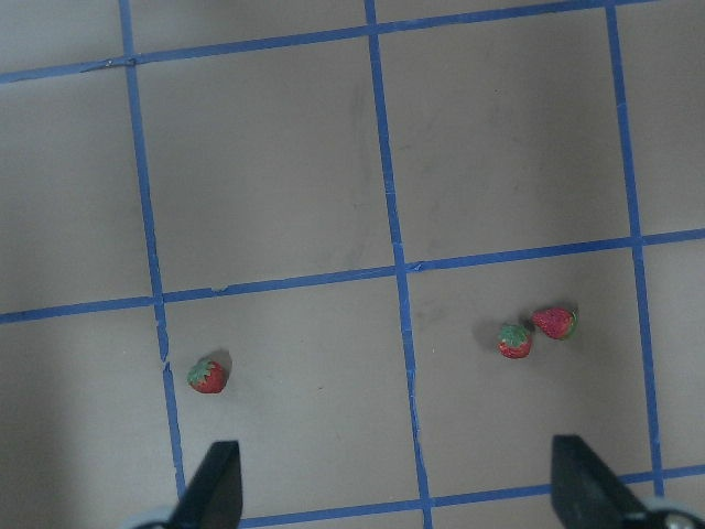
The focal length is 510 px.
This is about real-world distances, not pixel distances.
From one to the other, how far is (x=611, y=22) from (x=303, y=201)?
1.144 feet

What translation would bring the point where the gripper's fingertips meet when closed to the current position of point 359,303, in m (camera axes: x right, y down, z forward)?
(-0.007, -0.021, 0.346)

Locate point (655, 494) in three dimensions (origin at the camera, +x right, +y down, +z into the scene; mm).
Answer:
(302, 227, 508)

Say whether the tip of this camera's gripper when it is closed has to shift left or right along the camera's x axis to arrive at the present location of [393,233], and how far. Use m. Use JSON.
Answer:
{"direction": "right", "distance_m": 0.027}

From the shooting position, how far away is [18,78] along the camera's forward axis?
504mm

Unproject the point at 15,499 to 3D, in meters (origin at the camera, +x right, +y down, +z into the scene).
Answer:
(-0.340, 0.235, 0.511)

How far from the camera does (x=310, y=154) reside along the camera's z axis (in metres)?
0.503

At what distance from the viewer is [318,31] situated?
501 mm

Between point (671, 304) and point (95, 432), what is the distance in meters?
0.587

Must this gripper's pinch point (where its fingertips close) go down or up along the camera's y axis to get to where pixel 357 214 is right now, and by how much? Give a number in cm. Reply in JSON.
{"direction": "up", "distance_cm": 10.9}

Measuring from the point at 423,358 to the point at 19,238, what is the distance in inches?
16.52

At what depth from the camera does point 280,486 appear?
509 millimetres

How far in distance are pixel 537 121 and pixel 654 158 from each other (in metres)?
0.122

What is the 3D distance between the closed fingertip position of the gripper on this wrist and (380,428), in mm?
363

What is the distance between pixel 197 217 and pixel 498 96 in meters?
0.319

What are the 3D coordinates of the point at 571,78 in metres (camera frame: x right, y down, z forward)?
(0.213, -0.184, 0.500)

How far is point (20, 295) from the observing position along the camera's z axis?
0.508 m

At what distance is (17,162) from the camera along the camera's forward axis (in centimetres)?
50.6

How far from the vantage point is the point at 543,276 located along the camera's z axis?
19.91 inches

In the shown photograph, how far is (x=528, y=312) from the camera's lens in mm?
507

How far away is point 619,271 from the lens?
1.656 feet

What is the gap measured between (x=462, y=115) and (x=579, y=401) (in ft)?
1.006
